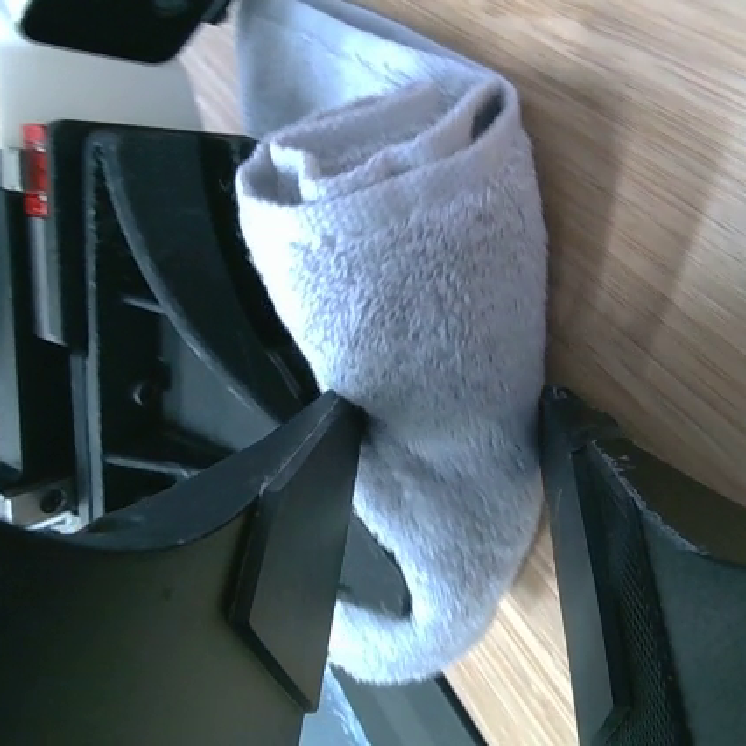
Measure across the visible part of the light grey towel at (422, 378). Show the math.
True size ≈ 15.6 cm
Endpoints: (350, 6), (474, 644)
Apparent size = √((474 − 350)² + (644 − 6)²) = 650 px
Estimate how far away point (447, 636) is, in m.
0.146
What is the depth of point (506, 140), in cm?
12.4
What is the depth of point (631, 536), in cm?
7.9
